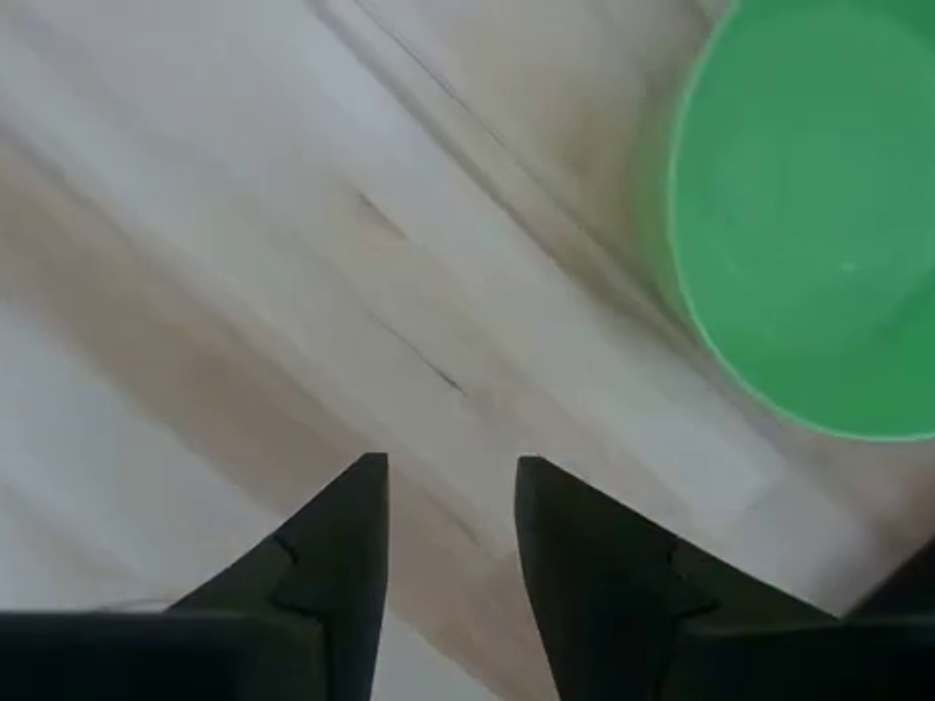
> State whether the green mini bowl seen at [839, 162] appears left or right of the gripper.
Pretty sure it's right.
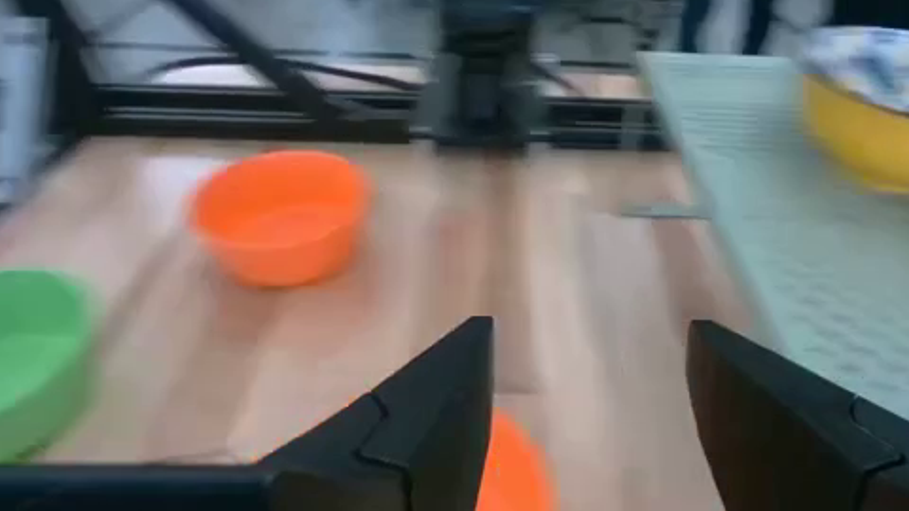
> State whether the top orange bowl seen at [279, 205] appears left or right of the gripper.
Pretty sure it's left.
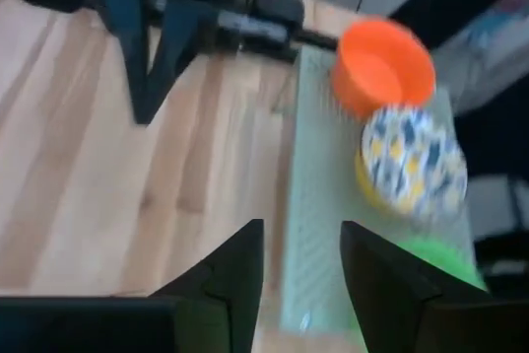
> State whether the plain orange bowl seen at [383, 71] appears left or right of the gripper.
Pretty sure it's right.
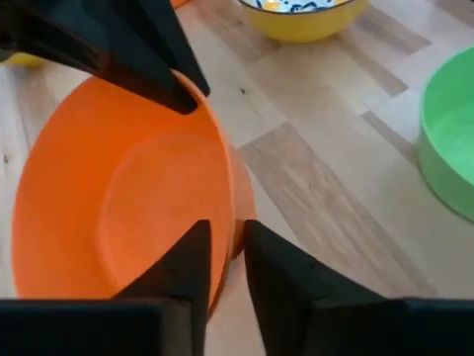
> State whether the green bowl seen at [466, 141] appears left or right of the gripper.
Pretty sure it's right.
